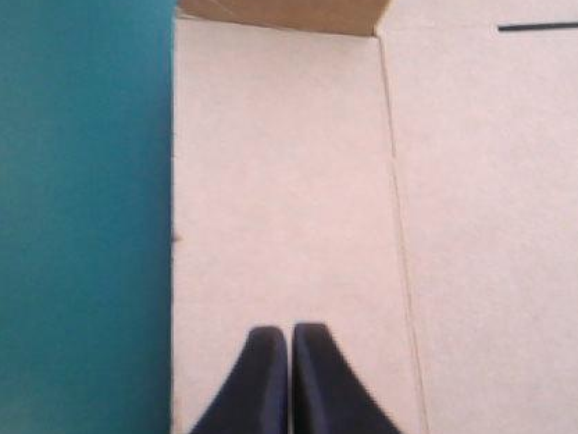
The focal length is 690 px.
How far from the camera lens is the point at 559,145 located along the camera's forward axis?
0.319 meters

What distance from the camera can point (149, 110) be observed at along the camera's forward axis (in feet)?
1.049

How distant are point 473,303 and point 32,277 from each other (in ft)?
0.614

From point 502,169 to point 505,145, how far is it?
12 millimetres

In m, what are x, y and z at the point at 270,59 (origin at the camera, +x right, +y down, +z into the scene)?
(-0.009, -0.075, 0.325)

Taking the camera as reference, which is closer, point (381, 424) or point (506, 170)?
point (381, 424)

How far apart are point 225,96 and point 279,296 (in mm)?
97

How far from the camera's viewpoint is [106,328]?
0.287m

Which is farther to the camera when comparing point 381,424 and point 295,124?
point 295,124

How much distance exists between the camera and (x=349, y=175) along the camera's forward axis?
311 mm

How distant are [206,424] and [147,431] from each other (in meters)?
0.204

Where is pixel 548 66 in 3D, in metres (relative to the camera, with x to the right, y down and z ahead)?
(0.124, -0.073, 0.332)

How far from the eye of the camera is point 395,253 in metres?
0.300

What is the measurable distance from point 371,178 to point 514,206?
0.065 metres

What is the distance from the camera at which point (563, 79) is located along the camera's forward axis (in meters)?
0.330

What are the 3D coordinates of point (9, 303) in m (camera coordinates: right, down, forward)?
(-0.117, 0.036, 0.289)

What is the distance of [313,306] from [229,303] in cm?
3.5

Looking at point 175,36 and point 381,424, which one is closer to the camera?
point 381,424

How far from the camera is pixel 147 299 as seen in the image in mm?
291

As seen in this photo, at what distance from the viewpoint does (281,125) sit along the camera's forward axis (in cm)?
31.5

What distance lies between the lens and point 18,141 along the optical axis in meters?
0.312
